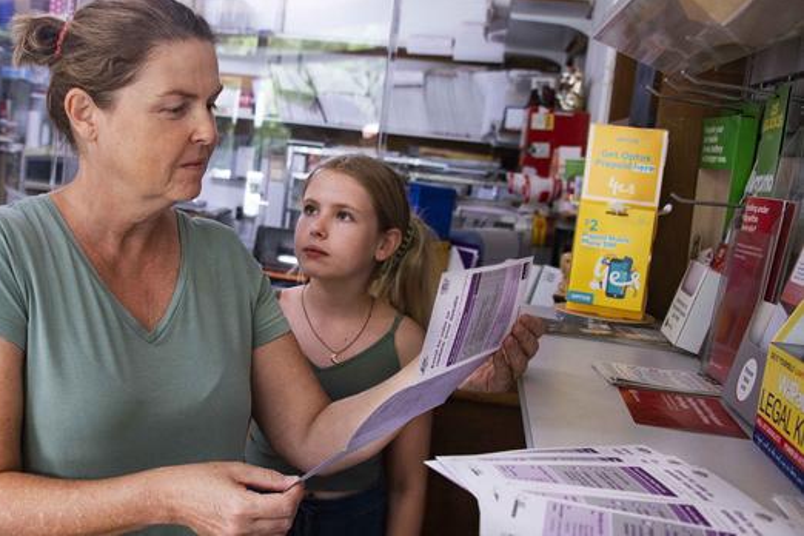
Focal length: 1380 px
> Depth of the yellow box at <783, 402> from the viewer? (in metres) Answer in JSON.
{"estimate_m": 1.43}
> Give the depth of the cardboard box at <692, 308> relative to the camera. (in metres) Answer in JSON.
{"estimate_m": 2.06}
> How far back from the lens is the purple printed form at <448, 345>? (in metres) Answer in JSON.
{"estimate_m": 1.40}
> Depth comparison between the necklace at <322, 341> and the spot at <36, 396>: which is farther? Answer in JSON.
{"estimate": "necklace at <322, 341>"}
